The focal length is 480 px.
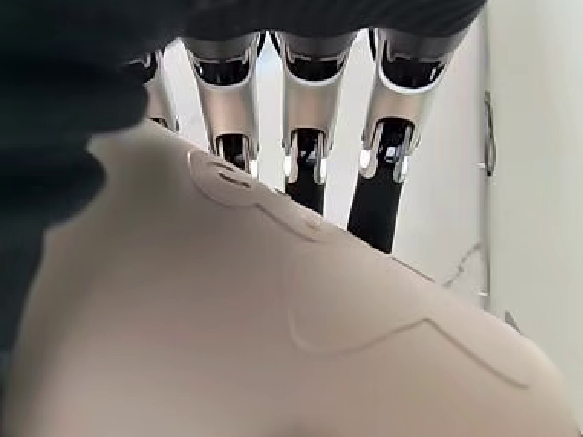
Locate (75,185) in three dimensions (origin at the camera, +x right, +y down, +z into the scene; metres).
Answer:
(-0.029, -0.004, 0.062)

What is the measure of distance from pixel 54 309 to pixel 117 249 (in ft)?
0.047

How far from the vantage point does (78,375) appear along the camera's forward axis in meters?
0.077

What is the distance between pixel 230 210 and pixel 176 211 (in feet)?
0.035

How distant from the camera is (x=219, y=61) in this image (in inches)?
5.04

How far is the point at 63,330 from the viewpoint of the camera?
0.079 metres

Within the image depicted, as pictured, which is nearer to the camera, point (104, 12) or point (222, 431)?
point (104, 12)

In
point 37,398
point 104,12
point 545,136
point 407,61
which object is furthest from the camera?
point 545,136

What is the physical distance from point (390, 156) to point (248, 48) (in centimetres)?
6.1

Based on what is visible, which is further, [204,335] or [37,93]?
[204,335]

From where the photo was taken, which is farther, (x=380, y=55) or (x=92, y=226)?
(x=380, y=55)

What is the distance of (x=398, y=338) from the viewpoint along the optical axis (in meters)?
0.093

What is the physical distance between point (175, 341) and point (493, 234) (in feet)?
2.716

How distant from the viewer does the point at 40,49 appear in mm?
50

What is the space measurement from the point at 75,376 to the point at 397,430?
0.056 metres

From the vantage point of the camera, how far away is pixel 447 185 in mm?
754

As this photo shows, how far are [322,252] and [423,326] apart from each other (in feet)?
0.080

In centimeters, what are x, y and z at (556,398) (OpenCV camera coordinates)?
(5.1, 3.5, 9.7)

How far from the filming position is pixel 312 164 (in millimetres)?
179

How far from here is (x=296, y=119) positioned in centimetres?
16.2

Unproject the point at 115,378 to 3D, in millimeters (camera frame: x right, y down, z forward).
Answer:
(-29, 27, 78)

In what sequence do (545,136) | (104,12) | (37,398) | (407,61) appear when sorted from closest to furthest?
(104,12)
(37,398)
(407,61)
(545,136)

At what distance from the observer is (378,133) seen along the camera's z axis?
159 mm
